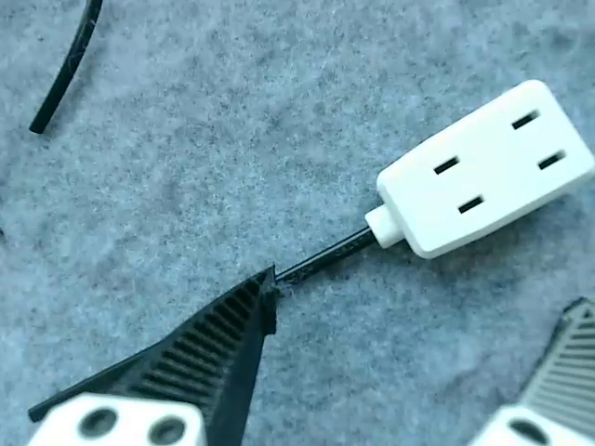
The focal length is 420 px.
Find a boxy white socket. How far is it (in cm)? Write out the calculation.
Location: (483, 181)
Opposite edges: (444, 129), (502, 226)
Size in pixels = sqrt((502 - 444)^2 + (226 - 129)^2) = 113 px
Physical size: about 2.9 cm
Depth = focal length * physical size / size in pixels = 420 * 2.9 / 113 = 10.8 cm
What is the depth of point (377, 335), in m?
0.13
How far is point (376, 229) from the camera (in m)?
0.12
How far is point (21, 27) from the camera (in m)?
0.15
